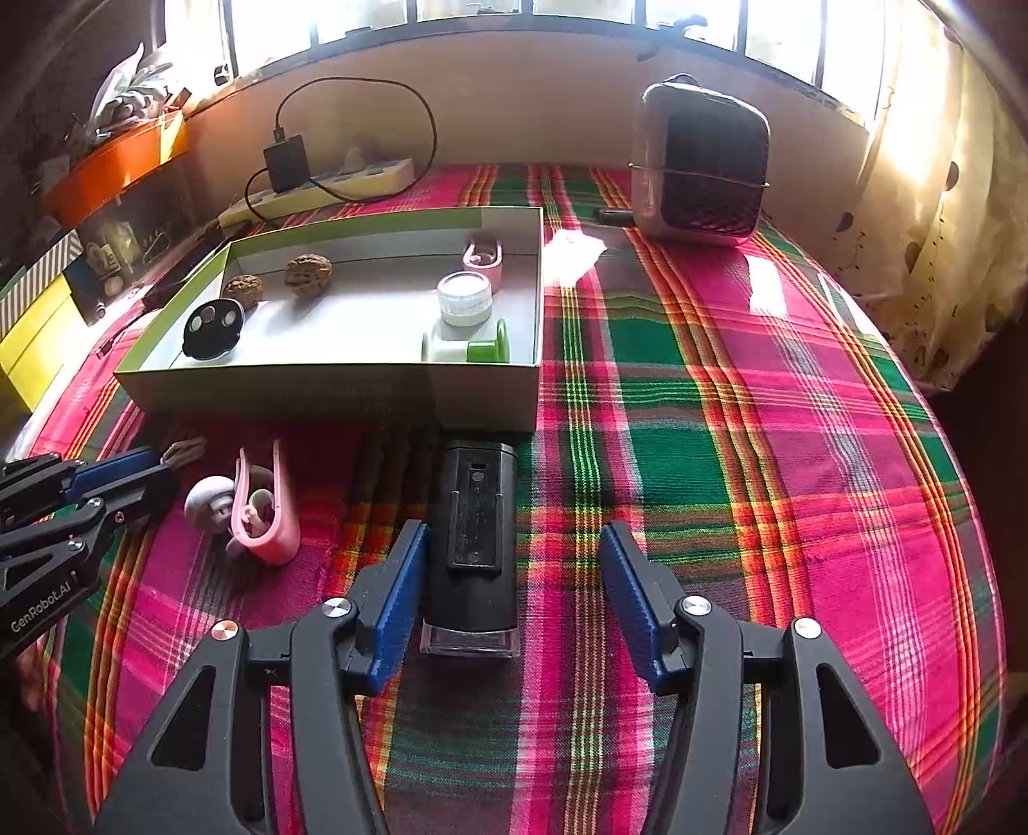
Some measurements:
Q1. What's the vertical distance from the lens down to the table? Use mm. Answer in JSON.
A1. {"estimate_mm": 122}

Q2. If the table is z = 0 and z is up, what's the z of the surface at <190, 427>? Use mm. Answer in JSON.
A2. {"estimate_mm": 0}

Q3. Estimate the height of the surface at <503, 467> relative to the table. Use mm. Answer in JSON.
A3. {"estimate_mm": 18}

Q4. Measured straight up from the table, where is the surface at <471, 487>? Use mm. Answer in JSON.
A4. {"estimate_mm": 19}

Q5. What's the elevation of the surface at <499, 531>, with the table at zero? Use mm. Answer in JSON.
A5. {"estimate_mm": 17}

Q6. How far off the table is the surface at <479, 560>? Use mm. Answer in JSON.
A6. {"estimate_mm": 17}

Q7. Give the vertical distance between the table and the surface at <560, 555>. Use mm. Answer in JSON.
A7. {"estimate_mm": 0}

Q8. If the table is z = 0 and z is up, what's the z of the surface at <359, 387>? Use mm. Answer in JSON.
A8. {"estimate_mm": 25}

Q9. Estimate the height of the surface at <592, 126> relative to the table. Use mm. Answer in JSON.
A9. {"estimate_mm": 59}

